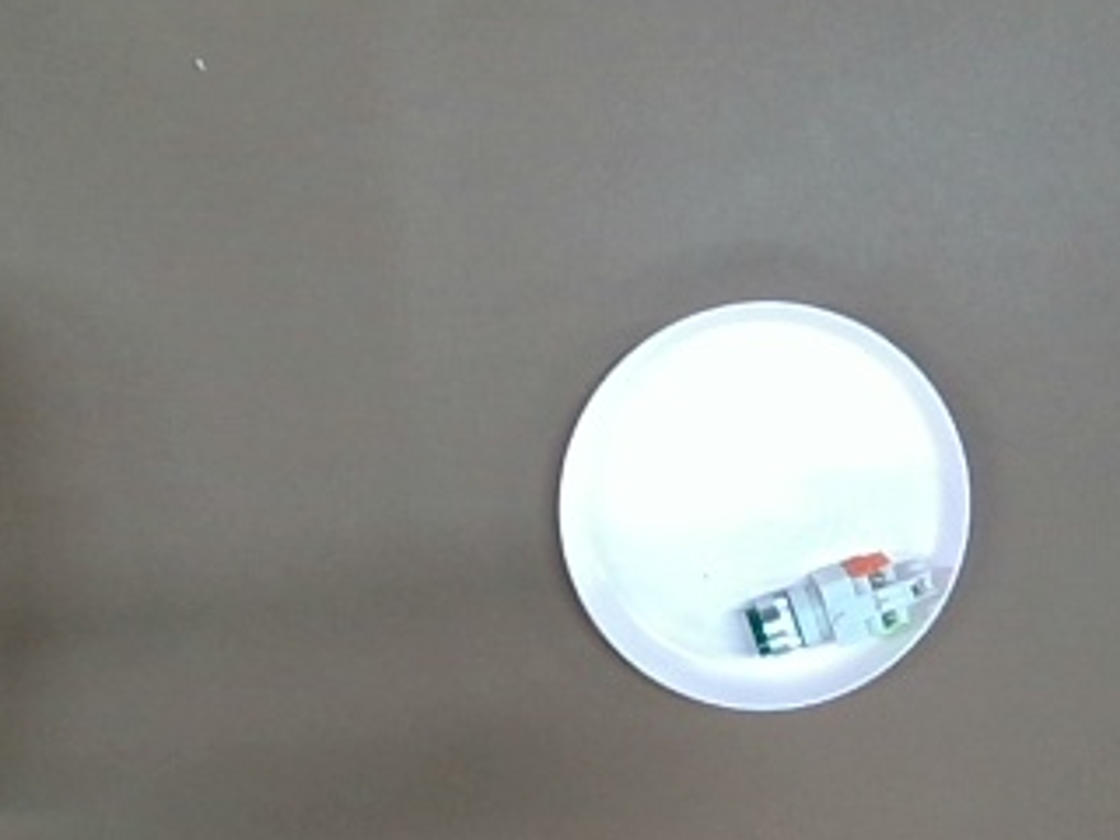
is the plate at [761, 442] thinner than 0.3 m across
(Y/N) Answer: Y
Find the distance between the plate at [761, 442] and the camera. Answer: Maybe 61.6 cm.
